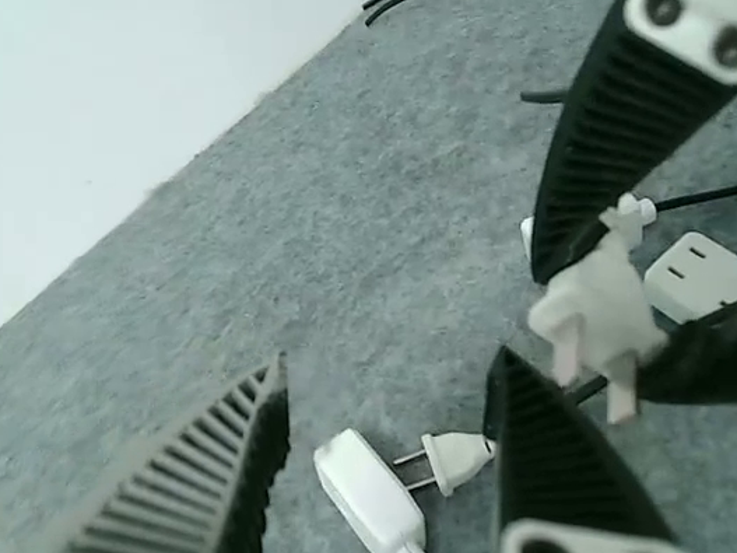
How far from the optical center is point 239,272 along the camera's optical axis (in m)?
0.392

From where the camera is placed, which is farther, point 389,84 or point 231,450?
point 389,84

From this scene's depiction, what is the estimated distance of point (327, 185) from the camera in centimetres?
40.9

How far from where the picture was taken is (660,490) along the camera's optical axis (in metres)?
0.227

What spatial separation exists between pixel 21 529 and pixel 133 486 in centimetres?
31.1

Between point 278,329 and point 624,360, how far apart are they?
0.241 meters

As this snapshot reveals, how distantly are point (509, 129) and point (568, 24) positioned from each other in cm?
9.8

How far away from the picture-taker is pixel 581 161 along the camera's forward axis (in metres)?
0.118

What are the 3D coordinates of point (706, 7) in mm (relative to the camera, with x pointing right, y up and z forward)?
(46, 37, 86)

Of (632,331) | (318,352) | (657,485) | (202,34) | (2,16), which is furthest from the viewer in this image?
(202,34)

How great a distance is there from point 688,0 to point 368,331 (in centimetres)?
24.8

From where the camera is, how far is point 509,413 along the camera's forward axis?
0.104 meters

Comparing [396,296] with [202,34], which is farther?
[202,34]

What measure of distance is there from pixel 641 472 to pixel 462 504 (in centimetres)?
6.7

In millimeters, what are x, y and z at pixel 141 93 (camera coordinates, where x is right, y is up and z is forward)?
(-169, 136, 464)

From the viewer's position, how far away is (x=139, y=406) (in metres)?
0.357

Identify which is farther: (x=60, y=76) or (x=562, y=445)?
(x=60, y=76)

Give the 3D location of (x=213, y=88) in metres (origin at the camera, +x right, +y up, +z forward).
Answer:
(-0.123, 0.149, 0.496)

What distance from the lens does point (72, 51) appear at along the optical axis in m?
0.424

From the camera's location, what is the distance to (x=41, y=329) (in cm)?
44.3

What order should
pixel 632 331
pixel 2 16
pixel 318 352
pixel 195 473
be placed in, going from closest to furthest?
pixel 195 473, pixel 632 331, pixel 318 352, pixel 2 16

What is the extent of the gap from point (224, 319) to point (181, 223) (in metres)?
0.114

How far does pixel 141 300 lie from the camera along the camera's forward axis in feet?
1.362
